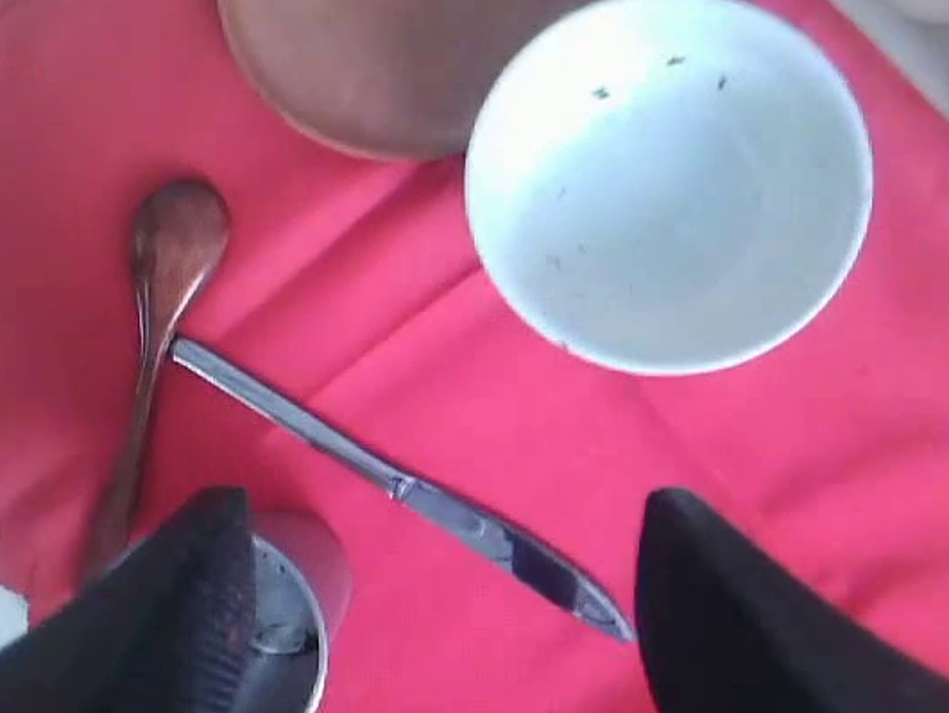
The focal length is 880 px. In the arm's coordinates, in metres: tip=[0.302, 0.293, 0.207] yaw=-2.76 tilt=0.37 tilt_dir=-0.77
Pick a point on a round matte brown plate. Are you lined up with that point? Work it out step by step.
Round matte brown plate: pixel (376, 22)
Where the gripper would land: (525, 386)
Error right in the picture ~ -0.063 m
Error up in the picture ~ 0.142 m
Picture right, in the arm's axes = (cos(yaw), sin(yaw)) = (cos(-2.76), sin(-2.76)) = (-0.928, -0.372)
Picture up, in the arm's axes = (-sin(yaw), cos(yaw)) = (0.372, -0.928)
Move = error right * picture right + error up * picture up = -0.063 * (-0.928, -0.372) + 0.142 * (0.372, -0.928) = (0.111, -0.108) m
Target = tip + move = (0.302, 0.293) + (0.111, -0.108) = (0.413, 0.185) m
Distance to move = sqrt(0.111**2 + (-0.108)**2) = 0.155 m
Lined up (within 0.02 m)? 0.155 >= 0.02, so no
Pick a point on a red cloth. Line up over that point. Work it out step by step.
Red cloth: pixel (862, 448)
Where the gripper would land: (525, 386)
Error right in the picture ~ 0.120 m
Error up in the picture ~ -0.017 m
Picture right, in the arm's axes = (cos(yaw), sin(yaw)) = (cos(-2.76), sin(-2.76)) = (-0.928, -0.372)
Picture up, in the arm's axes = (-sin(yaw), cos(yaw)) = (0.372, -0.928)
Move = error right * picture right + error up * picture up = 0.120 * (-0.928, -0.372) + (-0.017) * (0.372, -0.928) = (-0.118, -0.029) m
Target = tip + move = (0.302, 0.293) + (-0.118, -0.029) = (0.184, 0.264) m
Distance to move = sqrt((-0.118)**2 + (-0.029)**2) = 0.122 m
Lined up before the move (within 0.02 m)? 0.122 >= 0.02, so no
